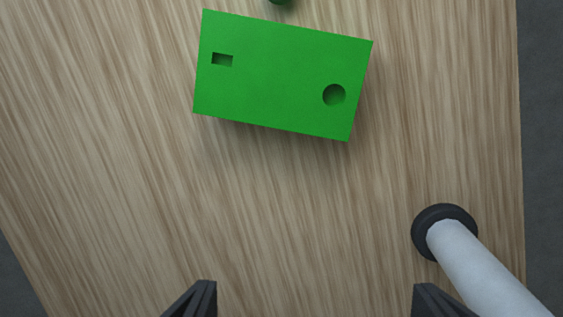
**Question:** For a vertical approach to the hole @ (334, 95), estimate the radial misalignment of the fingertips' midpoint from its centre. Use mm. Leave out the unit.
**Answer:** 43

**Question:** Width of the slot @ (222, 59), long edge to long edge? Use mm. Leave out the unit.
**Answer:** 13

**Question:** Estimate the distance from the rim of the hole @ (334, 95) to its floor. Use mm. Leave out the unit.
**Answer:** 17

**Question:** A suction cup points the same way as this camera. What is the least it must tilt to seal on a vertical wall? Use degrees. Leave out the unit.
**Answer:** 72

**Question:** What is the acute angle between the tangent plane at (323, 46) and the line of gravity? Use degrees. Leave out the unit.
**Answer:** 90

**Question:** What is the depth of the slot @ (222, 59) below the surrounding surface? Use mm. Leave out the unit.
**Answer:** 12

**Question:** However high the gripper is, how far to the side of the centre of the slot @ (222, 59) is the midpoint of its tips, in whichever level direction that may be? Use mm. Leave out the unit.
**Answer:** 110

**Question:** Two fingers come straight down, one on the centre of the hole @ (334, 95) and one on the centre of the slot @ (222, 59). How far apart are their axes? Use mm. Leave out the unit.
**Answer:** 130

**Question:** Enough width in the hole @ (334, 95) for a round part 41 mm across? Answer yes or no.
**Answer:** No.

